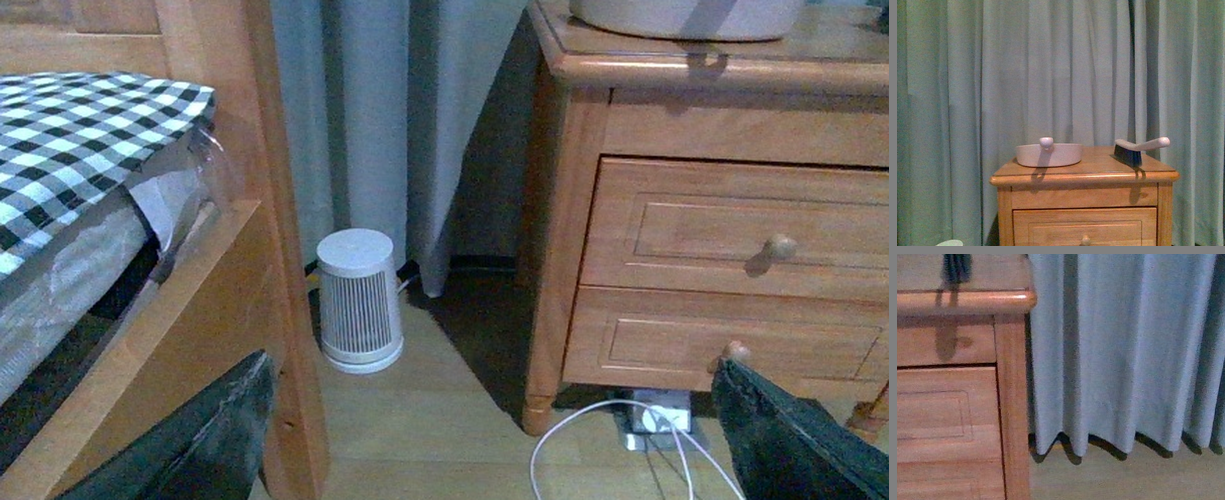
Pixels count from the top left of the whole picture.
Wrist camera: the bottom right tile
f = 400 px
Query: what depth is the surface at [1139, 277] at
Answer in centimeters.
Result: 83.1 cm
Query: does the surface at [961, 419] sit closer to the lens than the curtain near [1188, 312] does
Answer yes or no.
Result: yes
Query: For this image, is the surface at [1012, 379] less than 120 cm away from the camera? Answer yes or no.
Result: yes
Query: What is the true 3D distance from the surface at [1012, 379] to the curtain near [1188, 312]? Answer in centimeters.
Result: 47.7 cm
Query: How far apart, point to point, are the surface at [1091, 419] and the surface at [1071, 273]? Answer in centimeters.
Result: 31.8 cm
